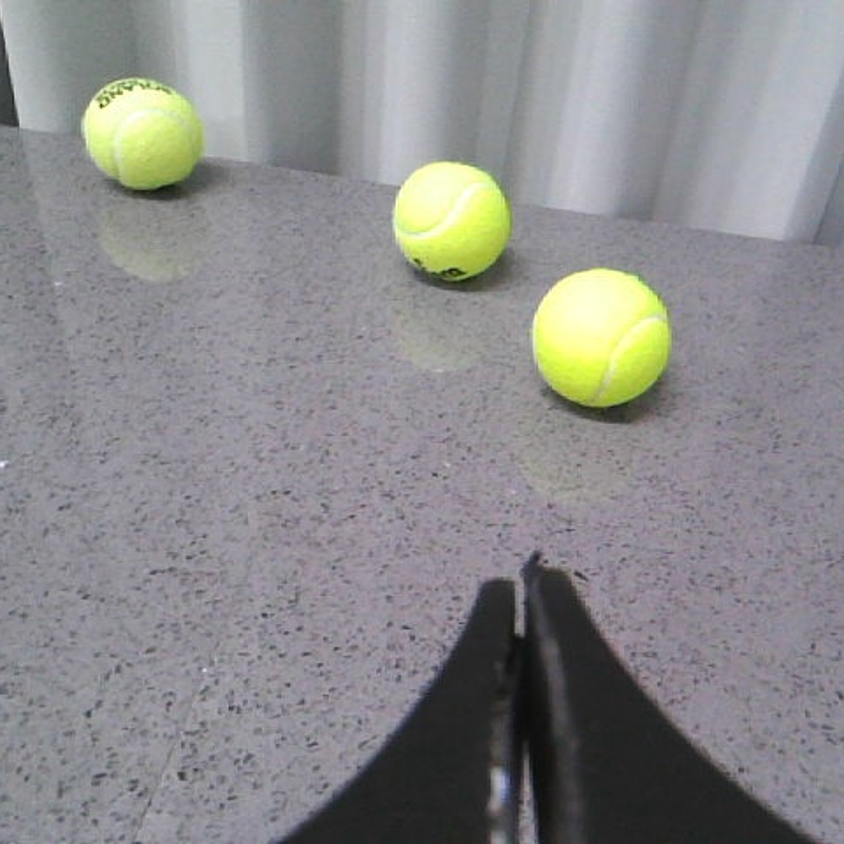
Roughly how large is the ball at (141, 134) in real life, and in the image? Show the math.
Actual span ≈ 6.4 cm
Opposite edges: (115, 177), (171, 88)
Span in pixels = √((171 - 115)² + (177 - 88)²) = 105 px
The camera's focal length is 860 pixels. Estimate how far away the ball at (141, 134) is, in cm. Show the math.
Distance = focal length · actual span / span in pixels = 860 · 6.4 / 105 = 52.4 cm
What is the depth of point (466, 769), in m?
0.072
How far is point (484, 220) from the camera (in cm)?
48.3
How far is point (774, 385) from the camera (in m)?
0.464
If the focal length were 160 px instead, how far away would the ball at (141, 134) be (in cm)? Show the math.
Distance = focal length · actual span / span in pixels = 160 · 6.4 / 105 = 9.8 cm
